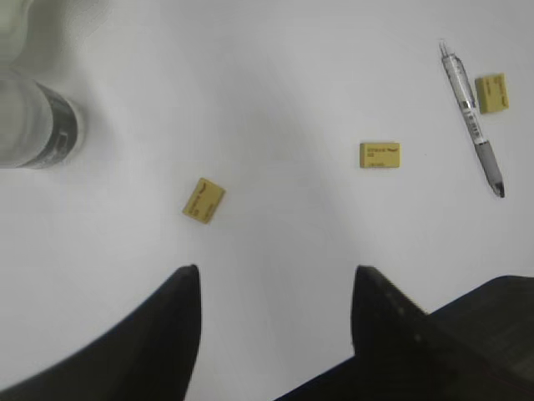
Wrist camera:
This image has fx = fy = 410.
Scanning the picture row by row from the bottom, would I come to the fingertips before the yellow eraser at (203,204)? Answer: Yes.
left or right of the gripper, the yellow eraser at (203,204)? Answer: Left.
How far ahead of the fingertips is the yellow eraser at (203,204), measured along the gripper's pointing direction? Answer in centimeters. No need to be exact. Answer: 20 cm.
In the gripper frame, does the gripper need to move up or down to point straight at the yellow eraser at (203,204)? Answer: Down.
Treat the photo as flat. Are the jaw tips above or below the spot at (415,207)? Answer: Below.
